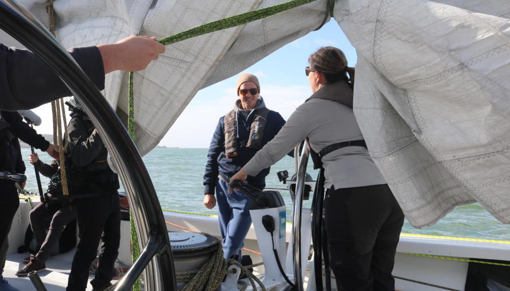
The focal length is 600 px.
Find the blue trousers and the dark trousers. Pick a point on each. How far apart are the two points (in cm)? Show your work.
Blue trousers: at (232, 218), depth ≈ 439.0 cm
Dark trousers: at (50, 222), depth ≈ 461.2 cm
Gap in the image plane ≈ 142.4 cm
Depth gap = 461.2 - 439.0 = 22.2 cm
Straight-line distance = sqrt(gap in the image plane^2 + depth gap^2) = sqrt(142.4^2 + 22.2^2) = 144.1 cm
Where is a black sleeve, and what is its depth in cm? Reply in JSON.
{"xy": [214, 159], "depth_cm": 469.2}
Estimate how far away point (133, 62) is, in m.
2.35
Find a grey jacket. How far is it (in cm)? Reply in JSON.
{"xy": [322, 136], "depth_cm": 330.4}
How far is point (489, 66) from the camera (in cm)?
231.2
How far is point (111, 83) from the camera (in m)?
2.71
